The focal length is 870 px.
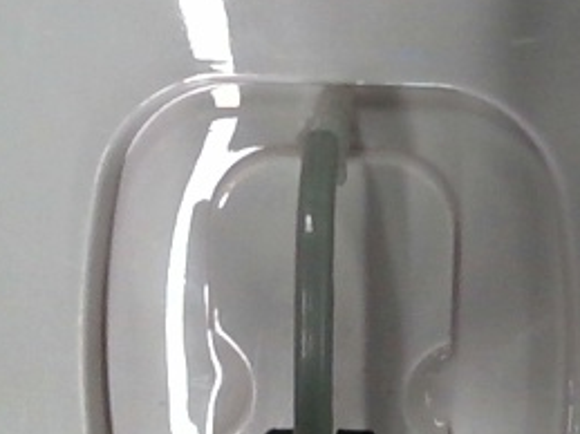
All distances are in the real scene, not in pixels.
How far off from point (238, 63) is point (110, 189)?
3.8cm

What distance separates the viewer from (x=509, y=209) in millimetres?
173

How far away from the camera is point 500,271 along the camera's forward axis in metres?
0.176

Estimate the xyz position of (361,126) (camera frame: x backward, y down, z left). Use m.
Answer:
(-0.174, -0.018, -0.015)

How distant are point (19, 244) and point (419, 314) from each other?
86mm

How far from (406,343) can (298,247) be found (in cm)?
3.4

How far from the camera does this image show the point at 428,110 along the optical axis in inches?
6.75

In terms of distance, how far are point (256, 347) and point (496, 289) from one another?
0.052 metres

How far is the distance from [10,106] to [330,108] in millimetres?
67

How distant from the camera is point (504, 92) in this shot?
168 millimetres

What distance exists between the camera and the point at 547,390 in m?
0.181

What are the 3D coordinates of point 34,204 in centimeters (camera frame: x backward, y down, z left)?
(-18.9, -0.3, 5.3)

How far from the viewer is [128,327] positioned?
0.633ft

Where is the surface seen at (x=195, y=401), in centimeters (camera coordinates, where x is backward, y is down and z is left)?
(-19.4, 4.0, 2.0)

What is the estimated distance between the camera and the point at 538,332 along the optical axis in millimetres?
178

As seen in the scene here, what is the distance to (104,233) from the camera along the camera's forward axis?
0.619 ft

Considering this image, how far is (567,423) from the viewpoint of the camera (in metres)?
0.182
